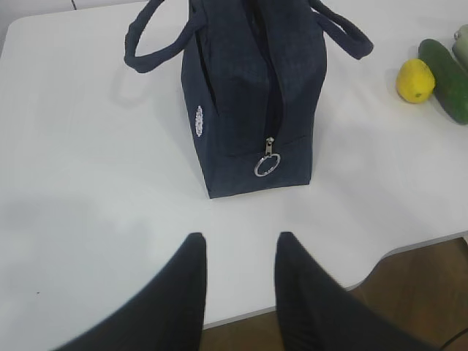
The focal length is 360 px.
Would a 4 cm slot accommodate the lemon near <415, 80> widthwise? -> No.
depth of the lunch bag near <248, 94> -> Maybe 30.3 cm.
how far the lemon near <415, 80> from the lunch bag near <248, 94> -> Around 29.6 cm.
